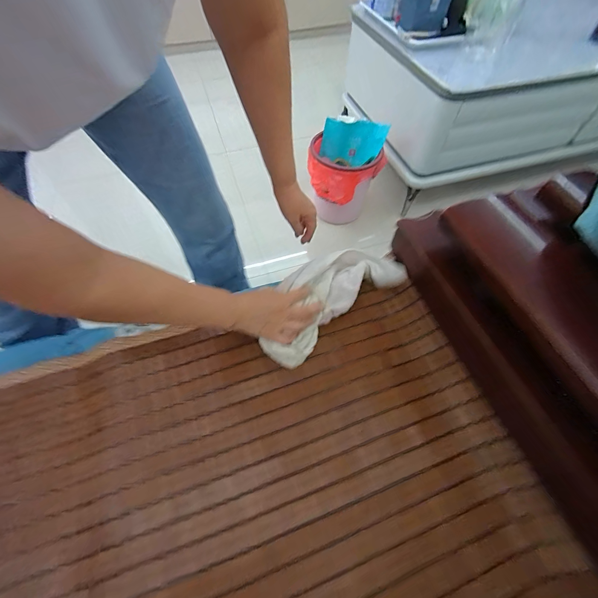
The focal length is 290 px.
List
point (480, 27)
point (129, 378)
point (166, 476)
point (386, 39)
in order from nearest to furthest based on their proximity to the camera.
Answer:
1. point (166, 476)
2. point (129, 378)
3. point (480, 27)
4. point (386, 39)

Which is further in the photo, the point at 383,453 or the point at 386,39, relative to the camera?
the point at 386,39

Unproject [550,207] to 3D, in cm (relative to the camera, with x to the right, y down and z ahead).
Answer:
(46.4, -17.0, 53.0)

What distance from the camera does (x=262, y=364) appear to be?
0.487m

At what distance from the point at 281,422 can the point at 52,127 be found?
1.391 ft

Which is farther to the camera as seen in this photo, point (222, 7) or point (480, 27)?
point (480, 27)

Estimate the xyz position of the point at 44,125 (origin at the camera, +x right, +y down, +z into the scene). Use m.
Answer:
(-0.190, -0.130, 0.214)

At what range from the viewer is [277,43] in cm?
32.8

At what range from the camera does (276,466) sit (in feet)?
1.357

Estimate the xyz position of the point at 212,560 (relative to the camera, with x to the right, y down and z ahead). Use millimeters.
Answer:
(-112, 337, 369)

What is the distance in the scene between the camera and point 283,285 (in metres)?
0.517

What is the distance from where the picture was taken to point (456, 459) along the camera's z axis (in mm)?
431

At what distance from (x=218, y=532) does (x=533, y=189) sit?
0.804 metres

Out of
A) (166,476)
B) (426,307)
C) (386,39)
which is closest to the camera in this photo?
(166,476)

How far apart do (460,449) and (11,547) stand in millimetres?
634

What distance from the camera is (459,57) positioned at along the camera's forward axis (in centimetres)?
97.7

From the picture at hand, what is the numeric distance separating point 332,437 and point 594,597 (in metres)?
0.347

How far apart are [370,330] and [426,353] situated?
0.102 meters

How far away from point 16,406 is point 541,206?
98.6 cm

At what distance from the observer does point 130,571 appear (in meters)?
0.368

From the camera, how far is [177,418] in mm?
449

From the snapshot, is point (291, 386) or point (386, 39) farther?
point (386, 39)

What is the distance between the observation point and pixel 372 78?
133.5cm
